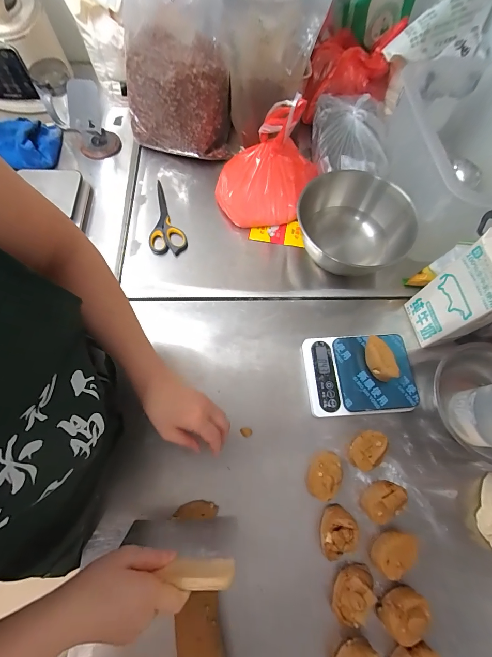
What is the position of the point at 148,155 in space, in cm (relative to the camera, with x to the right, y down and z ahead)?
(-24.2, -42.7, 72.8)

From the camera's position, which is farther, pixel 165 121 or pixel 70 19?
pixel 70 19

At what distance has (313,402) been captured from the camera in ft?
1.59

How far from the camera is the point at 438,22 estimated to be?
59.0 cm

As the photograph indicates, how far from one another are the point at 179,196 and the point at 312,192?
0.34m

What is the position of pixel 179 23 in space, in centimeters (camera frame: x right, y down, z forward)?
(-11.9, -54.1, 52.1)

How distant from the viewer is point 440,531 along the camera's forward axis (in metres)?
0.44

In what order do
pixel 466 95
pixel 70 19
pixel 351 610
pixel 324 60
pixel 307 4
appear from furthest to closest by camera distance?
pixel 70 19
pixel 324 60
pixel 466 95
pixel 307 4
pixel 351 610

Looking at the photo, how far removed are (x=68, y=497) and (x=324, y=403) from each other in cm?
36.3

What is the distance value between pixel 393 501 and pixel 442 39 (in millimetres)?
888

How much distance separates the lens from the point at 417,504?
0.45 metres

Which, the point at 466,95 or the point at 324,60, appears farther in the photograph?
the point at 324,60

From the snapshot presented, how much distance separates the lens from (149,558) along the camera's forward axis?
320mm

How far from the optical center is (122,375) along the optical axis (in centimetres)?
47.3

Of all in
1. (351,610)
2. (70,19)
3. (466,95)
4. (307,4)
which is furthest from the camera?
(70,19)

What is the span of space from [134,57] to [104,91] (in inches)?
10.44

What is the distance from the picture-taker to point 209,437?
1.293ft

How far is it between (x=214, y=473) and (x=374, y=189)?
577 millimetres

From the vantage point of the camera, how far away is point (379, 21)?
660 mm

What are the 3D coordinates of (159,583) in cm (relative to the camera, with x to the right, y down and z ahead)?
(-8.9, 26.4, 30.5)

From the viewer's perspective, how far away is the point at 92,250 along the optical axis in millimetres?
342

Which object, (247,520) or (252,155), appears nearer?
(247,520)

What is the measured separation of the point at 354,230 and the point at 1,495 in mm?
634
